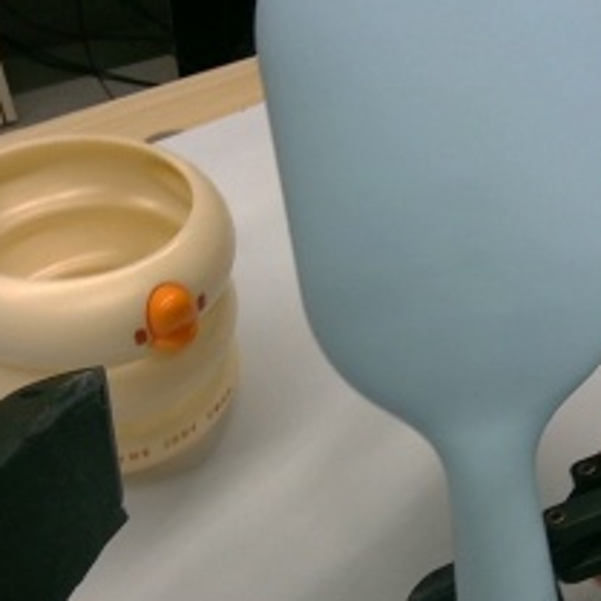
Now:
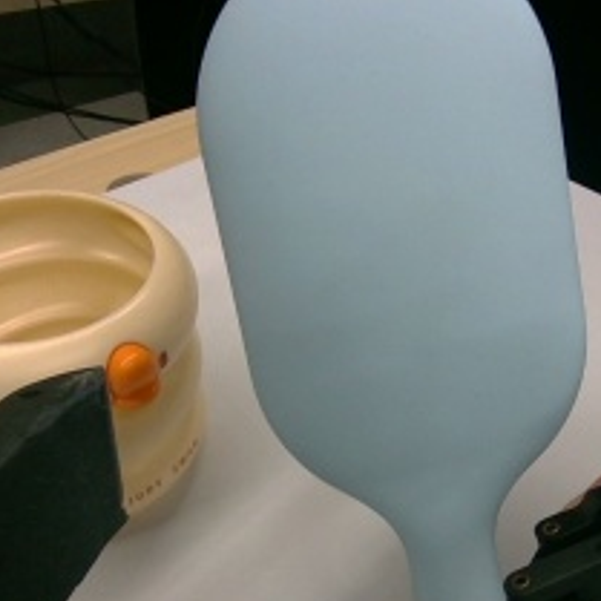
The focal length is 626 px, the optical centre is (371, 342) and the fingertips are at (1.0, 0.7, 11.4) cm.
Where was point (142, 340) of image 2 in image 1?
[181, 281]
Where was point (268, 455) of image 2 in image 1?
[305, 402]
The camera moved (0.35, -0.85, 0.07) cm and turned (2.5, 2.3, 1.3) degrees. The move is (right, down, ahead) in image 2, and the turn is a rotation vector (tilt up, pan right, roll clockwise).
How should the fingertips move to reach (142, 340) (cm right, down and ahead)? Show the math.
Match in image 1: (181, 281)
Lens distortion: small
Corrected for the turn = (181, 281) rotated by (-2.5, -2.3, -1.3) degrees = (153, 313)
Disparity in y = 313 − 340 = -27 px
Pixels from centre = 313 − 342 = -29 px
Depth = (focal length × move down − pixels from centre × move ahead) ÷ disparity = (626 × (-0.85) − (-29) × 0.07) ÷ (-27) = (-532.1 − (-2.03)) ÷ (-27) = -530.07 ÷ (-27) = 19.6 cm
Right of the camera = (x − centre x) × depth ÷ focal length = (142 − 371) × 19.6 ÷ 626 = -7.2 cm
Down from the camera = (y − centre y) × depth ÷ focal length = (340 − 342) × 19.6 ÷ 626 = -0.1 cm
Offset = (right, down, depth) − fingertips = (-7.2, -0.1, 19.6) − (1.0, 0.7, 11.4) = (-8.2, -0.8, 8.2) cm
Between the fingers? no
